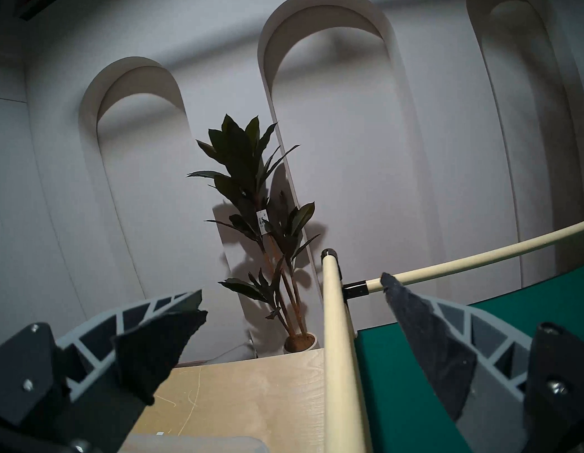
What's the depth to pixel (469, 110), in m?

Roughly 1.57 m from the viewpoint.

In this image, is pixel (65, 46) over 3.4 m away from the camera?

no

So how far away from us is pixel (387, 40) in this picture, in m?

Somewhere near 1.67 m.

Estimate how far from the lens pixel (229, 349) is. (Unit: m)

The depth is 2.20 m.

How far apart are pixel (358, 196) and pixel (65, 46) in real space, point to point, in m?

roughly 2.66 m

How far is pixel (473, 245) to pixel (387, 40), in m?

Around 1.52 m, point to point.

Camera distance of pixel (358, 196), in m?

It's 1.92 m away.

What distance separates pixel (473, 245) from the camera, in m?

Depth: 1.73 m.

